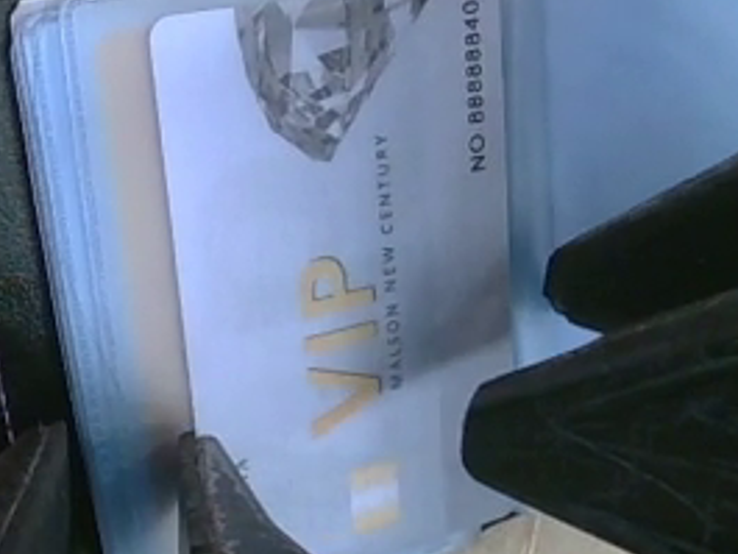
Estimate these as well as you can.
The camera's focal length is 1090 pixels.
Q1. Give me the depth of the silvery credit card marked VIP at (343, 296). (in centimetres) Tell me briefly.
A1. Looks like 15.9 cm.

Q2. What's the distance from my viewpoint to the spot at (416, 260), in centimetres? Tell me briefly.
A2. About 16.5 cm from the camera.

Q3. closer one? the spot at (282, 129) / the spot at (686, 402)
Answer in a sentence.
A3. That would be the spot at (686, 402).

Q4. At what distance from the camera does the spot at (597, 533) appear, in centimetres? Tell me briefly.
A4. 14.1 cm.

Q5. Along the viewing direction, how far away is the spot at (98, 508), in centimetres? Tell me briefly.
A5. Close to 14.6 cm.

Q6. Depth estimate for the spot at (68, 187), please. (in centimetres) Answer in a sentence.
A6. It's about 13.6 cm away.

